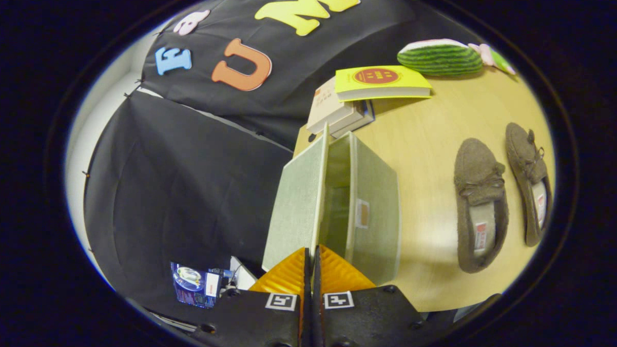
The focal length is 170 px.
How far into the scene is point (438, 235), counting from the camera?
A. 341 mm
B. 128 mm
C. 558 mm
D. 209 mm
D. 209 mm
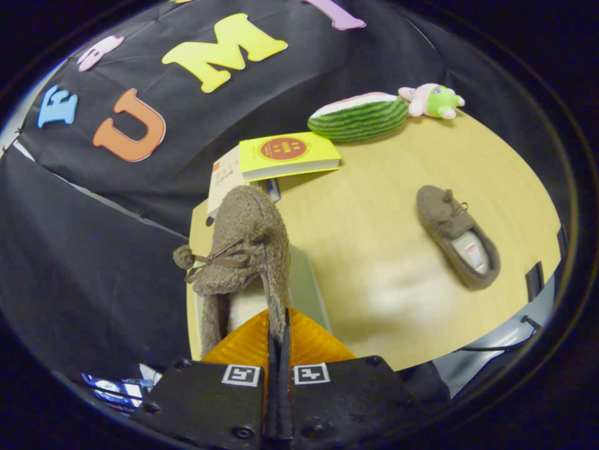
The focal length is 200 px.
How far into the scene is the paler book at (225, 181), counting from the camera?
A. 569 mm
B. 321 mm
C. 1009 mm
A. 569 mm
